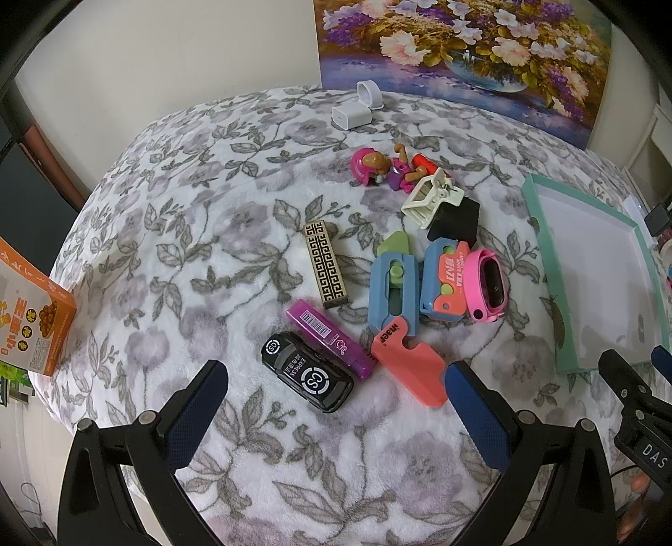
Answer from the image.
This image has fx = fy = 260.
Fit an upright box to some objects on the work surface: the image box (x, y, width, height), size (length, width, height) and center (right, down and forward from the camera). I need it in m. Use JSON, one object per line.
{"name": "black toy car", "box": [261, 331, 93, 82], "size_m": [0.070, 0.031, 0.026], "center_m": [-0.022, 0.069, 0.174]}
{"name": "pink wristwatch", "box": [463, 249, 44, 73], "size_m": [0.059, 0.049, 0.035], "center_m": [0.123, 0.011, 0.186]}
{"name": "black cube", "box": [427, 197, 53, 52], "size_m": [0.051, 0.042, 0.029], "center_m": [0.110, -0.049, 0.222]}

